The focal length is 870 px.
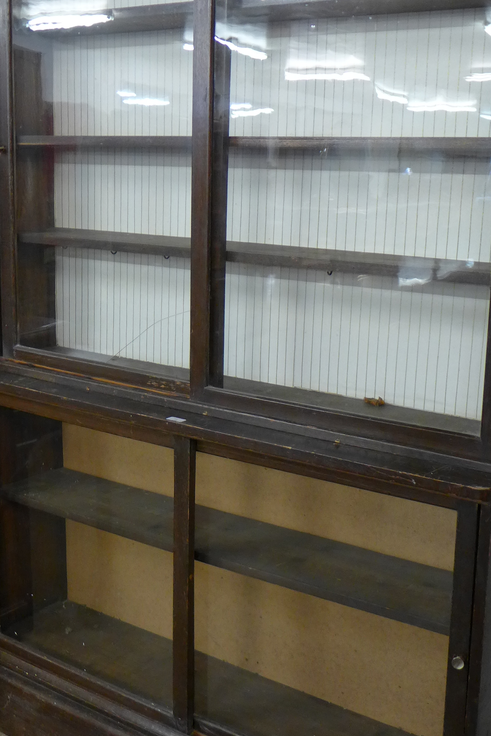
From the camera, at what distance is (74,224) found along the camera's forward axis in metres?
2.16

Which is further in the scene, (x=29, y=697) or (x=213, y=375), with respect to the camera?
(x=29, y=697)

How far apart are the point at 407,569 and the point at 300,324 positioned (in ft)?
1.76

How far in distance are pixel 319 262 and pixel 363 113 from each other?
30 centimetres

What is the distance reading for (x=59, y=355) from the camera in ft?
6.78

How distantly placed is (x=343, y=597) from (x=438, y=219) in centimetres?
76

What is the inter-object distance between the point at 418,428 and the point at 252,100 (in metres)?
0.74

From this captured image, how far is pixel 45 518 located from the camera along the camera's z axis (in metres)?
2.24

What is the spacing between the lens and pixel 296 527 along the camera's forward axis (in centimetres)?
184

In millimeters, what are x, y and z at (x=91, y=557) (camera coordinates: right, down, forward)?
(-400, 491, 2266)

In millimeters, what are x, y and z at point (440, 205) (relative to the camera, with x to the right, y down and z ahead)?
(365, -305, 1637)

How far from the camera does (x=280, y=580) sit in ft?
5.99

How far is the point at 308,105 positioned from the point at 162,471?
0.85 meters

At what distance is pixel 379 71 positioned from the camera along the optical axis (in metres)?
1.67

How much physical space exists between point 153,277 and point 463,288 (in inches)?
30.5

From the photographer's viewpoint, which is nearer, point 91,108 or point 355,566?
point 355,566

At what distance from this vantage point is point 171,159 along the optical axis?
202 centimetres

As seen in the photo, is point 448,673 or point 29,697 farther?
point 29,697

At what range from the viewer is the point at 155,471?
200cm

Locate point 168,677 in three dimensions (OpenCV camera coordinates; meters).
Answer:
(-0.18, 0.71, 2.02)

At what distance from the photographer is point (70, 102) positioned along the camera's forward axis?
210 cm
